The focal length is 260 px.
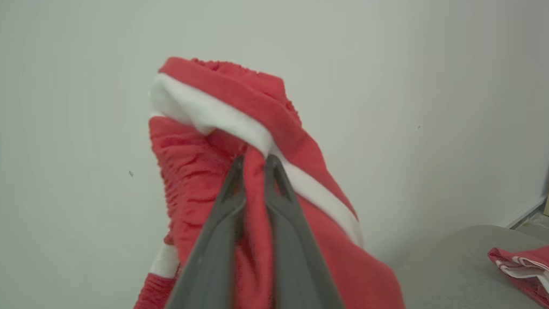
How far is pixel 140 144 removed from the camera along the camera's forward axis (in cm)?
31.4

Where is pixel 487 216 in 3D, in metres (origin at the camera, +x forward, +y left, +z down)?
(0.872, -0.693, 0.201)

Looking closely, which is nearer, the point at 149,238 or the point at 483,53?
the point at 149,238

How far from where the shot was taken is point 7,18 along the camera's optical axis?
8.92 inches

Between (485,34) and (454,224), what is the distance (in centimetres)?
50.5

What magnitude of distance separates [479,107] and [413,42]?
328 mm

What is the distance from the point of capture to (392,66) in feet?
1.678

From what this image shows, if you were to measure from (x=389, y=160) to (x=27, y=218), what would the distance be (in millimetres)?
608

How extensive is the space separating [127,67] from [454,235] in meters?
0.688

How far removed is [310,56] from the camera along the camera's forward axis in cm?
41.5

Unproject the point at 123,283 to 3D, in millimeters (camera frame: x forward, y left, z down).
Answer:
(335, 208, 180)

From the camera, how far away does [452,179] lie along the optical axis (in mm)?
710

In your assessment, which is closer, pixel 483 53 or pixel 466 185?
pixel 483 53

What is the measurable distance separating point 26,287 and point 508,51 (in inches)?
43.75

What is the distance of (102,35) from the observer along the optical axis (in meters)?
0.272

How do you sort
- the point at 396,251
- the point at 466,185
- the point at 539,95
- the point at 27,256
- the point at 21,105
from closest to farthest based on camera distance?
the point at 21,105 < the point at 27,256 < the point at 396,251 < the point at 466,185 < the point at 539,95

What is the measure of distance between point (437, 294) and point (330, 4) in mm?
483

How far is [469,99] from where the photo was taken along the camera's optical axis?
668 millimetres

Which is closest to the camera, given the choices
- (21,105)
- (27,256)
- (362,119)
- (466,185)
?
(21,105)

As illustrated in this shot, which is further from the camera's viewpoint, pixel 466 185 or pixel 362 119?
pixel 466 185

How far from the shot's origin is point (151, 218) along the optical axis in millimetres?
338

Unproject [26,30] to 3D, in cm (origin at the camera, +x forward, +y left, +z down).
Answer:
(23.7, 25.6, -12.9)

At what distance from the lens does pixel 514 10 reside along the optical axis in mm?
686
